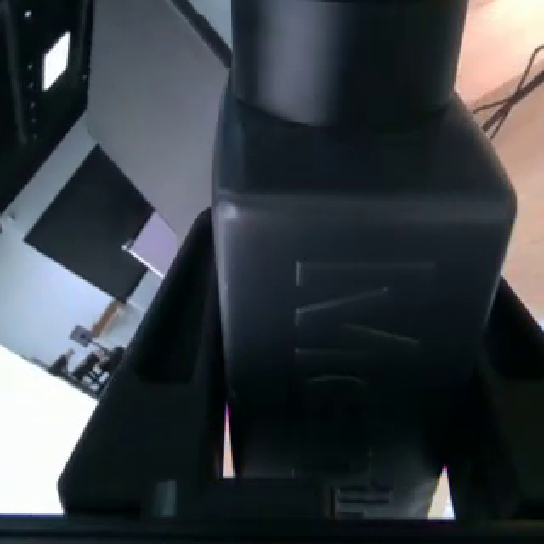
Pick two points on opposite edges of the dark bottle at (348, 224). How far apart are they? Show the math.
Actual size ~ 3.4 cm
Edges: (215, 224), (512, 224)
Apparent size = 512 - 215 = 297 px
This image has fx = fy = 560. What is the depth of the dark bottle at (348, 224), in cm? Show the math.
Distance = focal length * actual size / apparent size = 560 * 3.4 / 297 = 6.4 cm
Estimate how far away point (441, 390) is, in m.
0.08
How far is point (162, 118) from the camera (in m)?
0.56
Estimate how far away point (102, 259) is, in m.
3.08
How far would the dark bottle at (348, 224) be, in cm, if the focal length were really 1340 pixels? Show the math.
Distance = focal length * actual size / apparent size = 1340 * 3.4 / 297 = 15.3 cm
